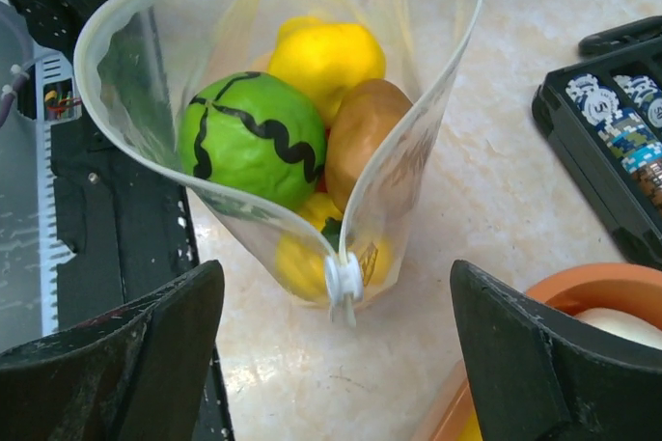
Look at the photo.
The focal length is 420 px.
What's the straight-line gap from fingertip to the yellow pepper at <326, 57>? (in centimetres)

14.5

